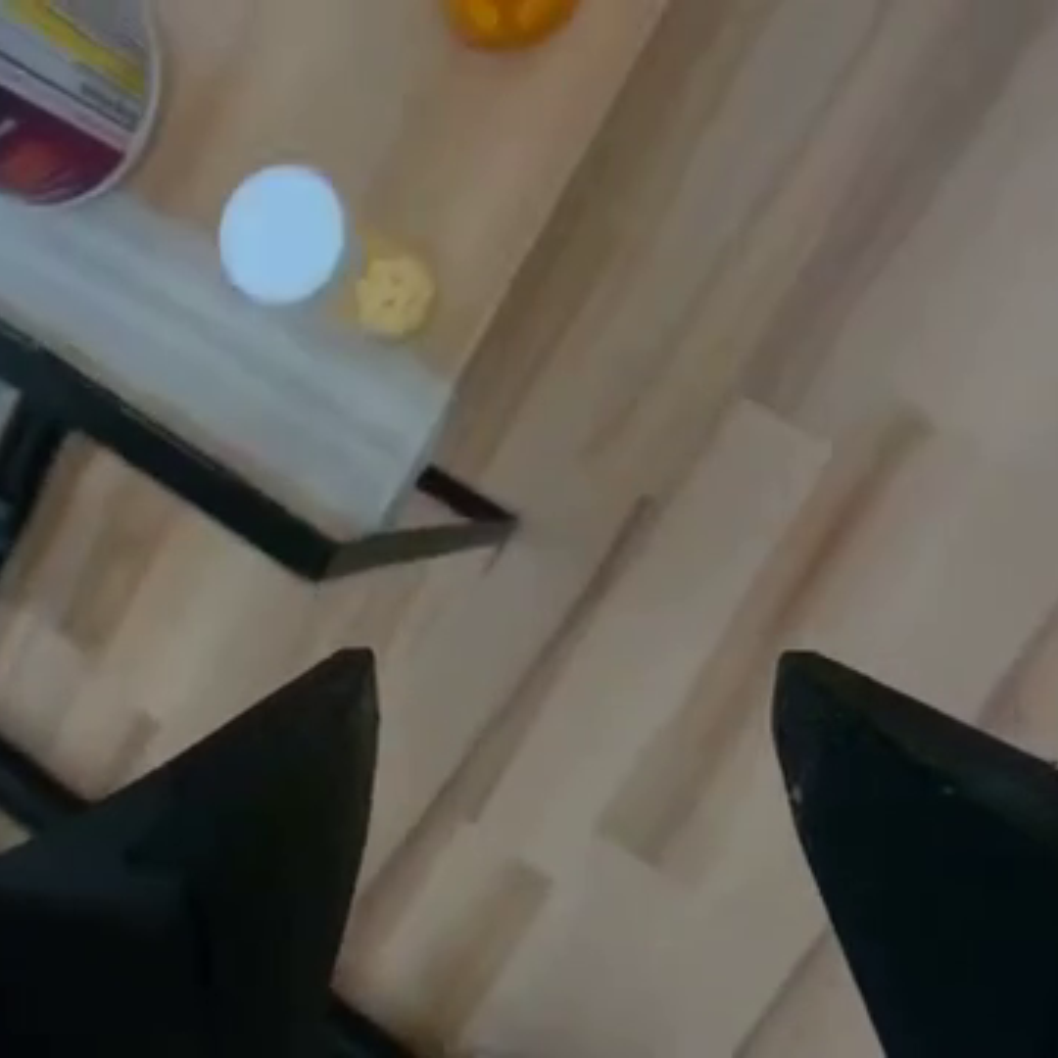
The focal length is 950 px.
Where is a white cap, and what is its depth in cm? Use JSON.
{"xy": [283, 216], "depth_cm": 17.6}
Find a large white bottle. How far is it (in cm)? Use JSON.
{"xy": [4, 89], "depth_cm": 20.4}
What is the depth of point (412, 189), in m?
0.233
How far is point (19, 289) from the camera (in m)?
0.261
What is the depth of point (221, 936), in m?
0.061
